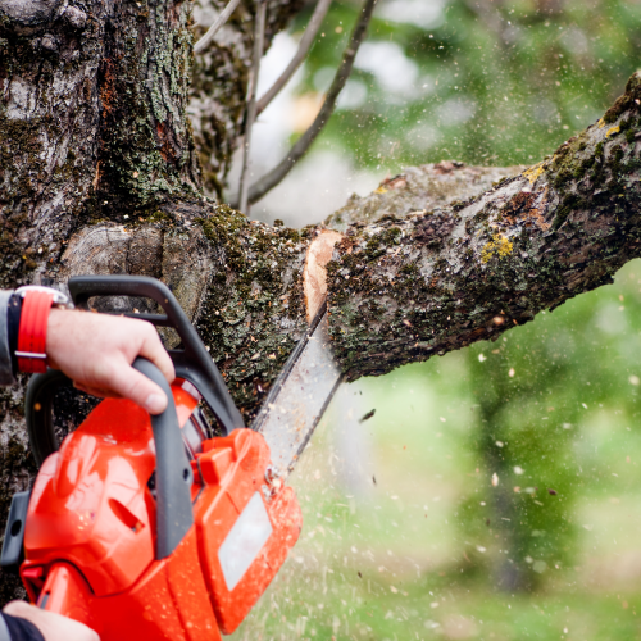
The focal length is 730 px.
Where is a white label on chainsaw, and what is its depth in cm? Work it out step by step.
Position in the image: (244, 541)
Endpoints: (227, 589), (262, 499)
Apparent size = sqrt((262 - 227)^2 + (589 - 499)^2) = 97 px
Physical size: about 6.7 cm
Distance = focal length * physical size / apparent size = 730 * 6.7 / 97 = 50.4 cm
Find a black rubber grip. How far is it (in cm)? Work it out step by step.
Position in the image: (169, 471)
Endpoints: (151, 363), (174, 548)
Apparent size = sqrt((174 - 151)^2 + (548 - 363)^2) = 186 px
Physical size: about 12.0 cm
Distance = focal length * physical size / apparent size = 730 * 12.0 / 186 = 47.1 cm
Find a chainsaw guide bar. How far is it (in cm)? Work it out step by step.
Position in the image: (299, 396)
Endpoints: (274, 472), (326, 301)
Apparent size = sqrt((326 - 274)^2 + (472 - 301)^2) = 179 px
Physical size: about 16.8 cm
Distance = focal length * physical size / apparent size = 730 * 16.8 / 179 = 68.5 cm
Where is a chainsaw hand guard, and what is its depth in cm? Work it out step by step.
Position in the image: (180, 322)
Endpoints: (107, 276), (244, 426)
Apparent size = sqrt((244 - 107)^2 + (426 - 276)^2) = 203 px
Physical size: about 14.7 cm
Distance = focal length * physical size / apparent size = 730 * 14.7 / 203 = 52.9 cm
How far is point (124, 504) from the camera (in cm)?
46.1
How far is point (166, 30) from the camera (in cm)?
66.8
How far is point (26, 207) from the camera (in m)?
0.60
